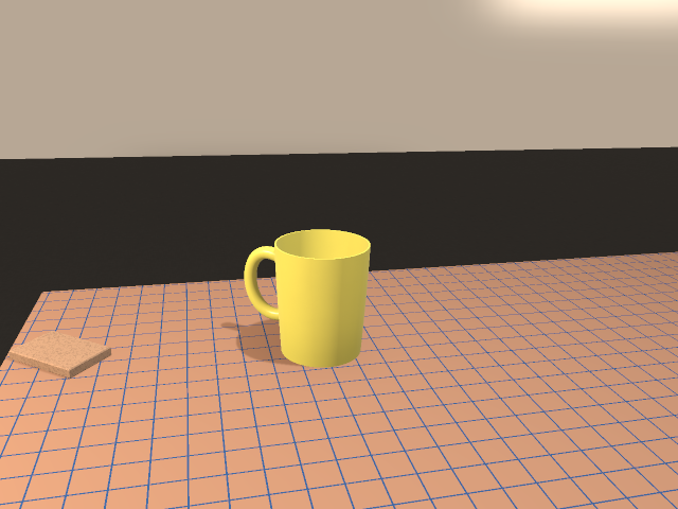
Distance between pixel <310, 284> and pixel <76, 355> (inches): 7
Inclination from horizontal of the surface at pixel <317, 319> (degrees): 87
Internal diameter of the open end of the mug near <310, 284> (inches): 3
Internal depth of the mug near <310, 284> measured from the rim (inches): 3
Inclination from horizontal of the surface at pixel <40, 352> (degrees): 0
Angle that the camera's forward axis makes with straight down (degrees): 71
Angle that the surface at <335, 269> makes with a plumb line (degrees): 2
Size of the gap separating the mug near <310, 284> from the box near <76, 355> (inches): 4
